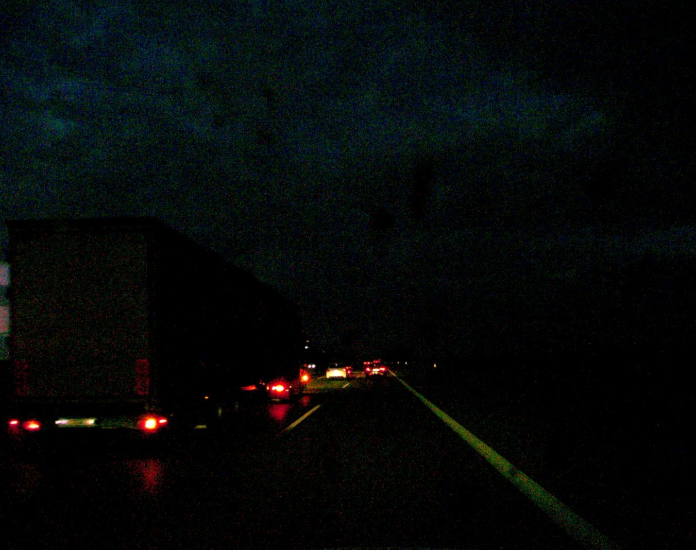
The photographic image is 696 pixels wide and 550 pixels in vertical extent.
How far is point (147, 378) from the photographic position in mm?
7901

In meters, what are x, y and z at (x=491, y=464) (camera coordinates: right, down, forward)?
(2.06, 2.64, 6.72)

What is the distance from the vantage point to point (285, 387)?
1930 centimetres

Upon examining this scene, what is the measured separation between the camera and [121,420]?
7226 mm

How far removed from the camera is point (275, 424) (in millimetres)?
12141

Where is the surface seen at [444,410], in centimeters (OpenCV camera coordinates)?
(290, 396, 1432)

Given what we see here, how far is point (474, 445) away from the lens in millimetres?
8376

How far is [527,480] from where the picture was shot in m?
5.73

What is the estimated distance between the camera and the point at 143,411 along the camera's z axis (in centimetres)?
799

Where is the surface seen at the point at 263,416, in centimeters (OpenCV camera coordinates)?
(-234, 393, 1374)

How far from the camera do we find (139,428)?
7.88 m

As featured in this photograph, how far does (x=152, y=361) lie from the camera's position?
8129 mm
